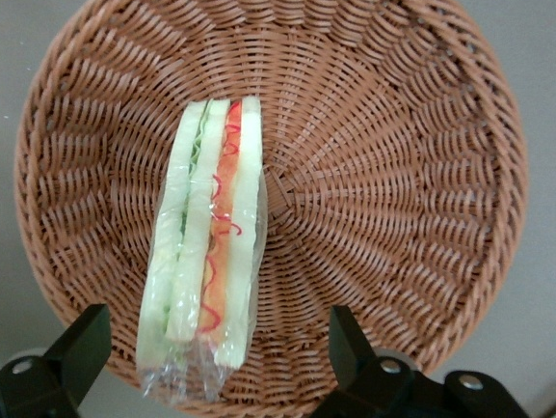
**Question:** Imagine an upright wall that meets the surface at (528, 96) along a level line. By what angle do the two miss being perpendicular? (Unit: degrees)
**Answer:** 0

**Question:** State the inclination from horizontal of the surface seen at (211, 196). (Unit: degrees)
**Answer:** 40

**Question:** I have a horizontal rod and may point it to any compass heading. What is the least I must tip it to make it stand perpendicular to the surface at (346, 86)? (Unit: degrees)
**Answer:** 82

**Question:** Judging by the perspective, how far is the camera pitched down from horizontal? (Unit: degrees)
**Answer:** 75

